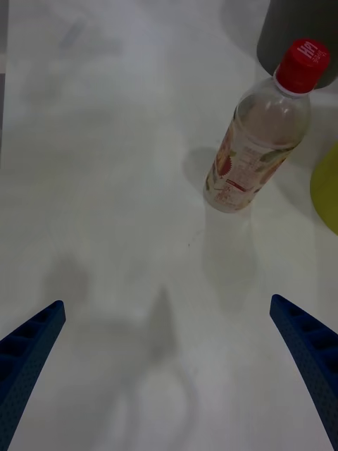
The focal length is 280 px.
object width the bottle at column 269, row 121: 6 centimeters
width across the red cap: 3 centimeters
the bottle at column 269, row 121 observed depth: 23 centimeters
